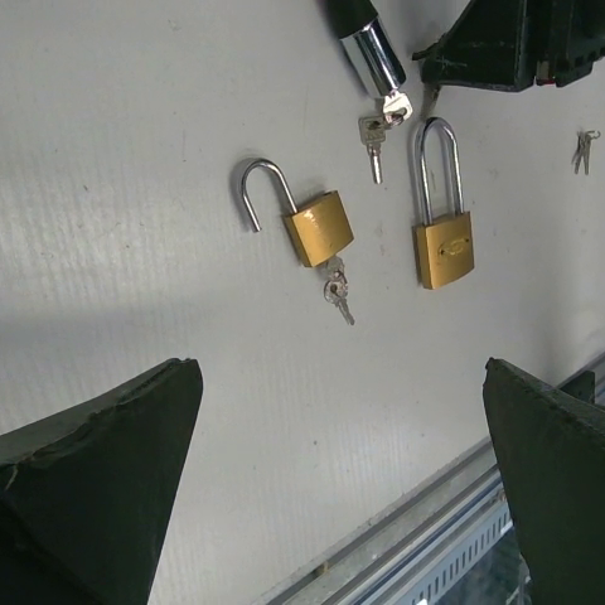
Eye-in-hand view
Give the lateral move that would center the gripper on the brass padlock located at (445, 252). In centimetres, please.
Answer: Around 7.5 cm to the right.
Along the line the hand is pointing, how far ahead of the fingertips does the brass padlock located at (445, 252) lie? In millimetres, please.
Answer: Around 177 mm to go.
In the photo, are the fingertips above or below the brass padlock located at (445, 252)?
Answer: The fingertips appear below the brass padlock located at (445, 252) in the photo.
